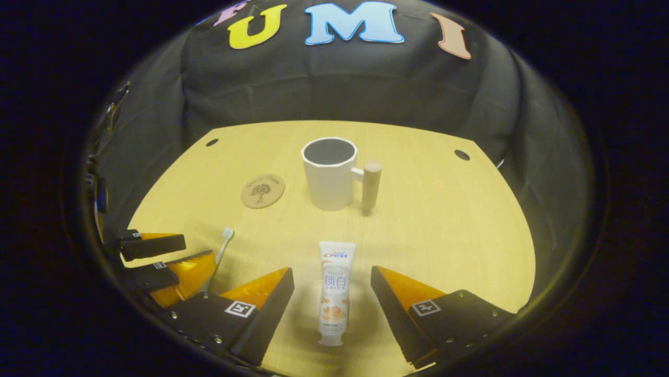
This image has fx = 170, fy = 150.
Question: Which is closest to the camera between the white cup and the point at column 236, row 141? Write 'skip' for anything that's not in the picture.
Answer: white cup

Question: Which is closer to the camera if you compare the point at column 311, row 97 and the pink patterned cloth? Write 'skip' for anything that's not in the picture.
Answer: skip

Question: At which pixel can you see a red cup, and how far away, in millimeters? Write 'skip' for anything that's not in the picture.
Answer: skip

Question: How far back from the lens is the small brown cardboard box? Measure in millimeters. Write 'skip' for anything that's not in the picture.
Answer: skip

